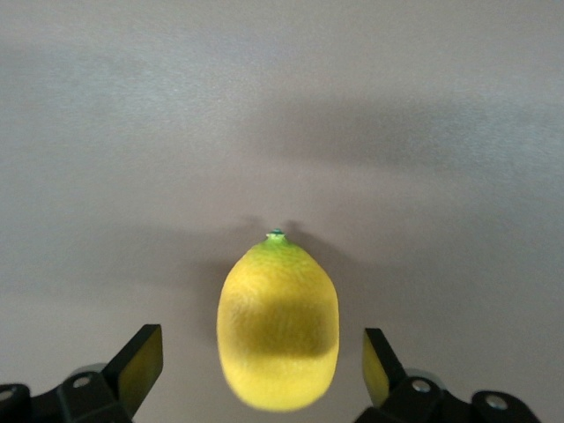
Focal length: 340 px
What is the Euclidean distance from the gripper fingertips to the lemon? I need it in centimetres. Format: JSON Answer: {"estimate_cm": 2.7}
